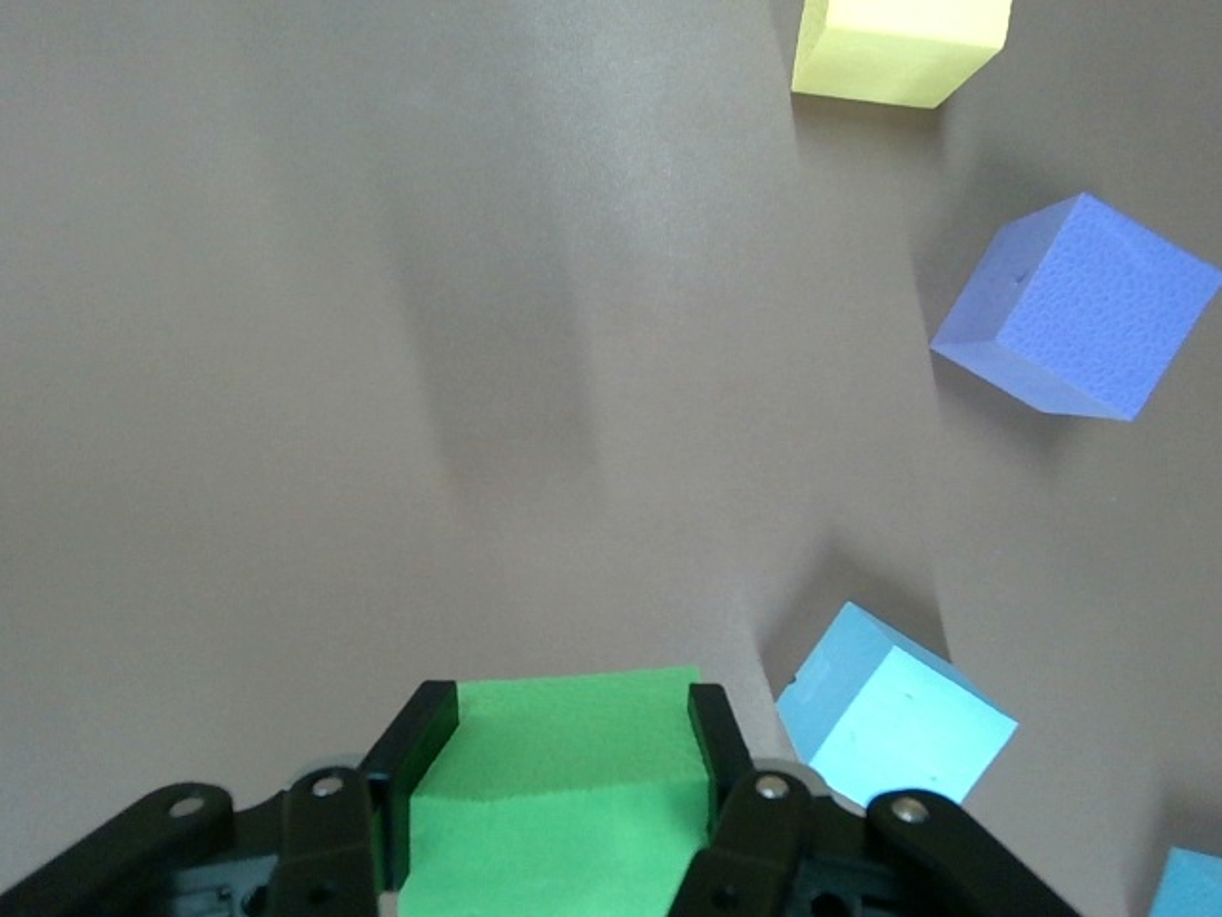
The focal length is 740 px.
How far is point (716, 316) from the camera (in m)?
0.33
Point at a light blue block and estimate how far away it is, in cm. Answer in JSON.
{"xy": [1190, 889], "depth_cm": 34.0}
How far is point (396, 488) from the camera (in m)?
0.34
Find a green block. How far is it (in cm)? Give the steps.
Pixel: (562, 803)
Edge pixels: (417, 792), (707, 792)
Span in pixels = 707 − 417 = 290 px
True span ≈ 5.1 cm
Depth = focal length × true span ÷ span in pixels = 740 × 5.1 ÷ 290 = 13.0 cm
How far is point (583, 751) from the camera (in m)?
0.14
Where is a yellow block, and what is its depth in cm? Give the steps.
Pixel: (898, 52)
Edge pixels: (797, 54), (995, 54)
Span in pixels = 995 − 797 = 198 px
True span ≈ 7.2 cm
Depth = focal length × true span ÷ span in pixels = 740 × 7.2 ÷ 198 = 26.9 cm
